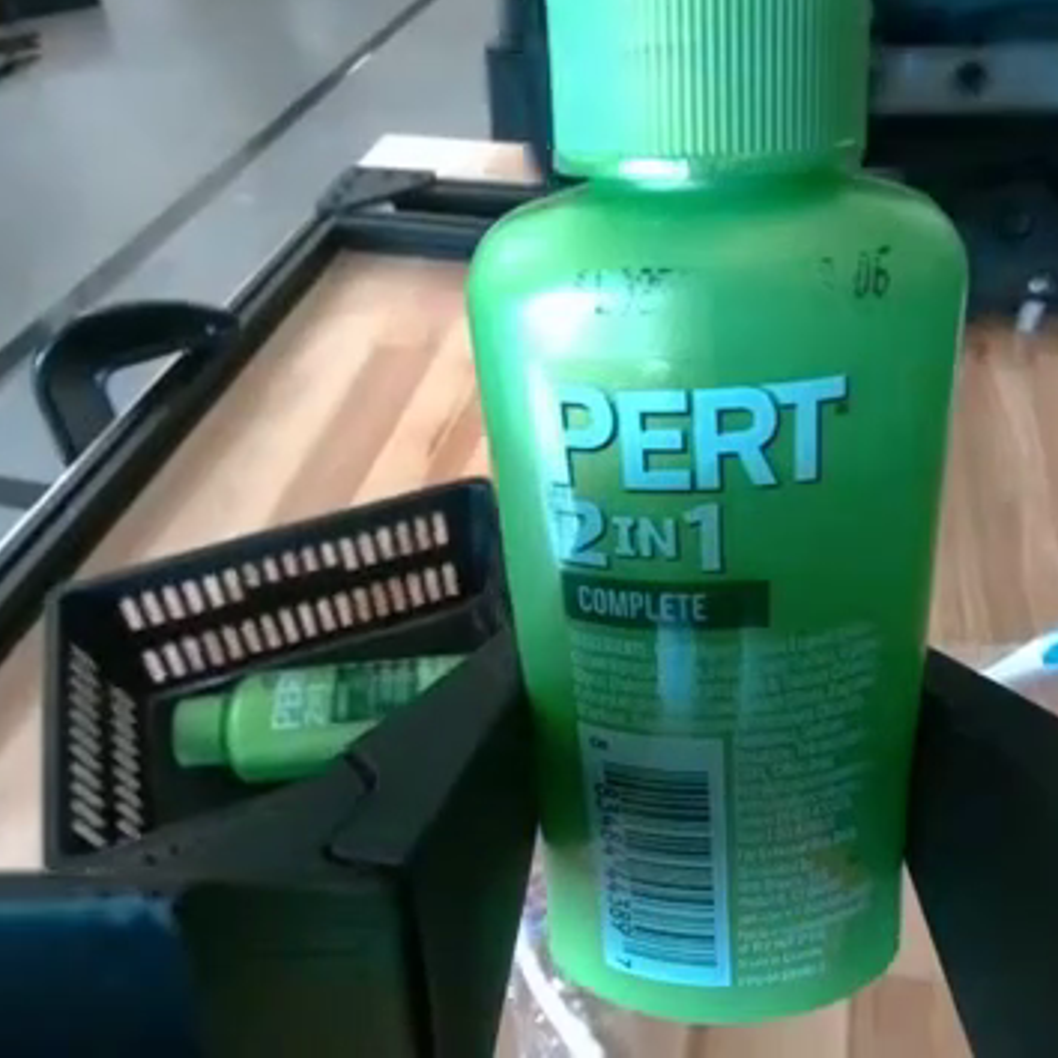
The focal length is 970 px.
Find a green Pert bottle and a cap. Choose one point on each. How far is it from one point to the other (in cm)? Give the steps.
Green Pert bottle: pixel (715, 300), depth: about 6.3 cm
Cap: pixel (709, 70), depth: about 6.3 cm
Gap in the image plane: about 1.5 cm
Depth gap = 6.3 - 6.3 = 0.0 cm
Straight-line distance = sqrt(gap in the image plane^2 + depth gap^2) = sqrt(1.5^2 + 0.0^2) = 1.5 cm
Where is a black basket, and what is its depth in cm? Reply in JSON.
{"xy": [357, 584], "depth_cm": 36.5}
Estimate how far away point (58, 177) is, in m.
2.90
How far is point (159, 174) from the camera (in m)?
2.91
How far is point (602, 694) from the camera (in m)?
0.08
